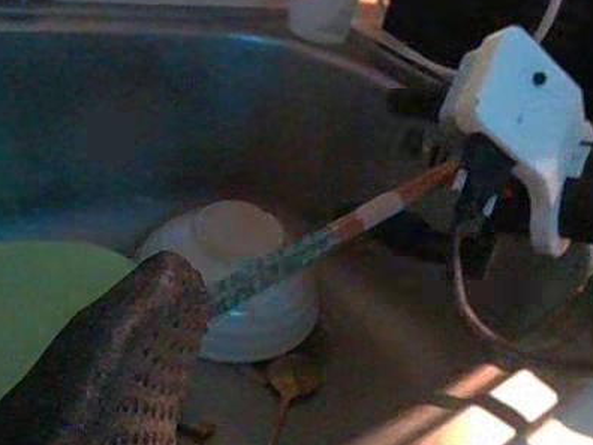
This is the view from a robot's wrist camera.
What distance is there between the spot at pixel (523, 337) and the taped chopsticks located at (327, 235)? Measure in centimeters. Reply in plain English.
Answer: The vector from the spot at pixel (523, 337) to the taped chopsticks located at (327, 235) has a length of 10.7 cm.
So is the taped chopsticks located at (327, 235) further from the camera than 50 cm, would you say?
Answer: No.
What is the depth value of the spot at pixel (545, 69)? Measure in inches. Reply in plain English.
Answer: The range from the camera to the spot at pixel (545, 69) is 9.9 in.
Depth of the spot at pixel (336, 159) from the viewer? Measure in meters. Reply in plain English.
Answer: The range from the camera to the spot at pixel (336, 159) is 0.515 m.
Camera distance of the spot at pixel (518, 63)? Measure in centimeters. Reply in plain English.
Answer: The estimated depth of the spot at pixel (518, 63) from the camera is 24.5 cm.
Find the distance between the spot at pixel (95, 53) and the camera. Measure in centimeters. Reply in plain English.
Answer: From where the picture was taken, the spot at pixel (95, 53) is about 43.0 cm away.
